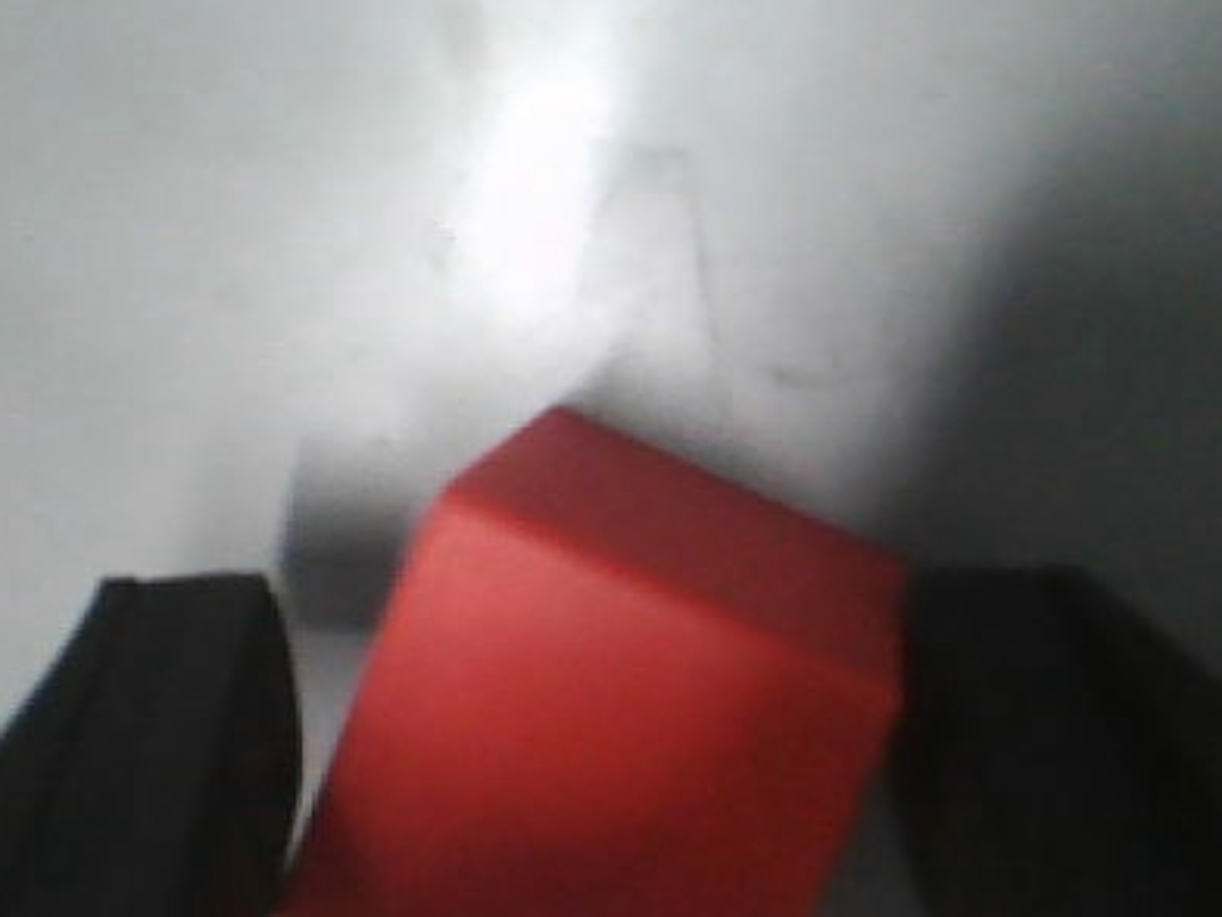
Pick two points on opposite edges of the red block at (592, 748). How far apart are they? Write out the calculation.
Physical span ≈ 3.4 cm
Edges: (376, 652), (835, 856)
Apparent span = √((835 − 376)² + (856 − 652)²) = 502 px
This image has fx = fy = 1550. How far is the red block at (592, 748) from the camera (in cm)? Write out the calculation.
Depth = focal length × physical span / apparent span = 1550 × 3.4 / 502 = 10.5 cm
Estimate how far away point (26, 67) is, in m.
0.166
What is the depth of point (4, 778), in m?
0.091
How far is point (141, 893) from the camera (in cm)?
8.1
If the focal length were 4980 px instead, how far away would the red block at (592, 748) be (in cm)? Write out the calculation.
Depth = focal length × physical span / apparent span = 4980 × 3.4 / 502 = 33.7 cm
